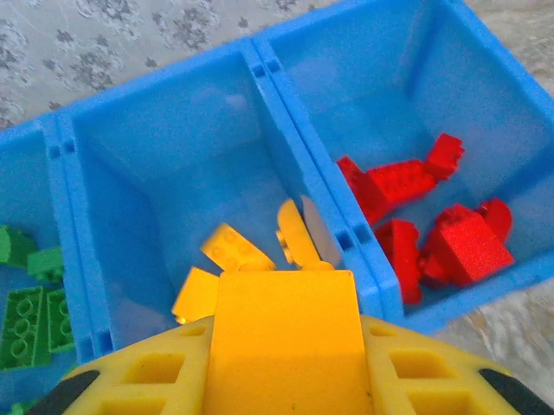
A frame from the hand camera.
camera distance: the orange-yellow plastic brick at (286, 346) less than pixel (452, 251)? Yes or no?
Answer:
yes
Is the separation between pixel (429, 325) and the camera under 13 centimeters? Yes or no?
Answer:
no
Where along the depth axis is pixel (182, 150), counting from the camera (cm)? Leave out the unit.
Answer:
31.7
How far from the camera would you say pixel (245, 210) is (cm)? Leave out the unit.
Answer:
32.0
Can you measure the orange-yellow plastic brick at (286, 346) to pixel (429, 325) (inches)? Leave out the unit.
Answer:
7.2
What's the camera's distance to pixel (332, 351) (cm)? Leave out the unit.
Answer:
7.2
